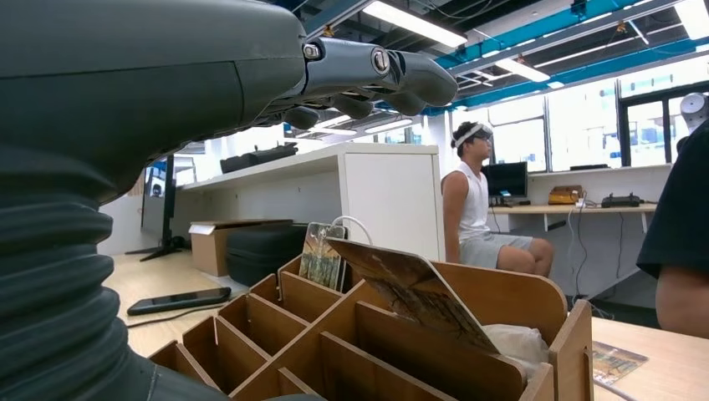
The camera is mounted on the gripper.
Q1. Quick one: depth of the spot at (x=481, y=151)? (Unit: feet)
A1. 7.2 ft

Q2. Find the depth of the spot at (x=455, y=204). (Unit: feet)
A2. 6.8 ft

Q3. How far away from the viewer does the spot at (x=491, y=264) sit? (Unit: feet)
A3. 6.2 ft

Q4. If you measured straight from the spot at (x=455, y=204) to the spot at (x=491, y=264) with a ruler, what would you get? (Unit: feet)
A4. 1.3 ft

